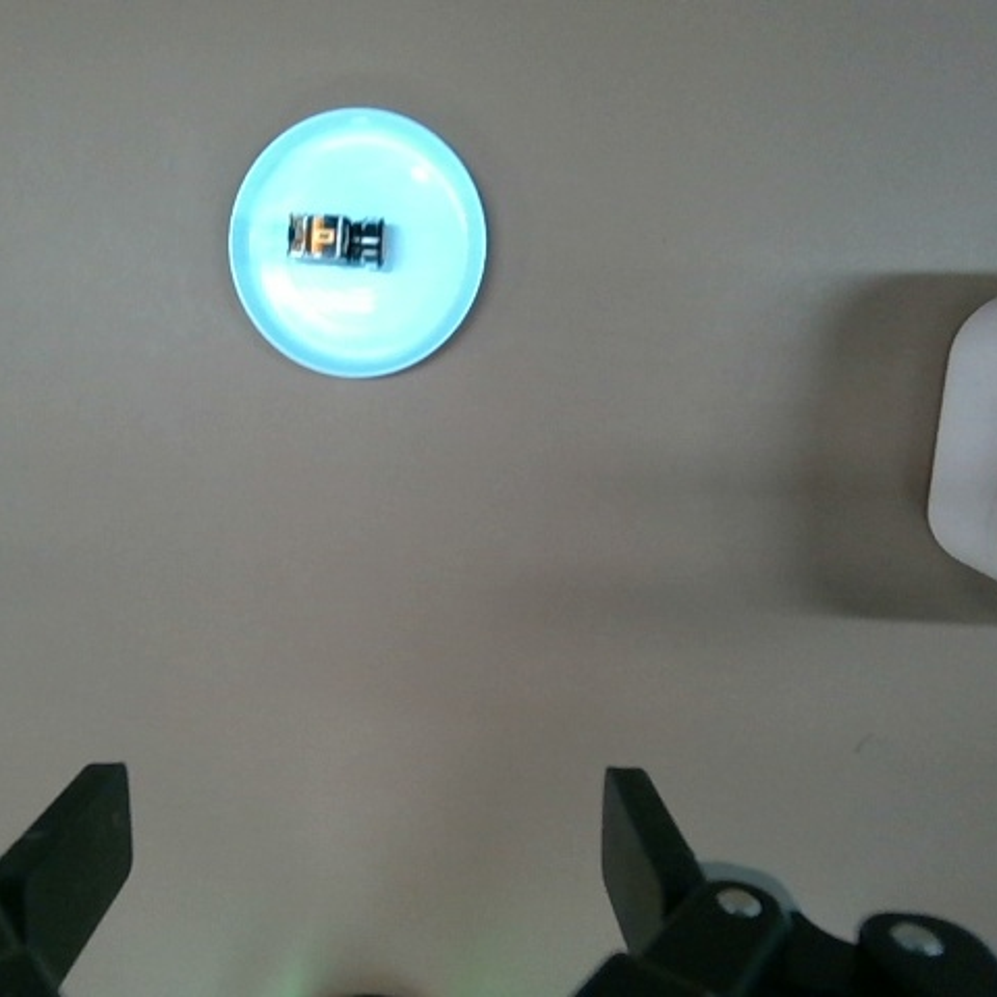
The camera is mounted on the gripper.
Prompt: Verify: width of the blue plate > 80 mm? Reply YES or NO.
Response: YES.

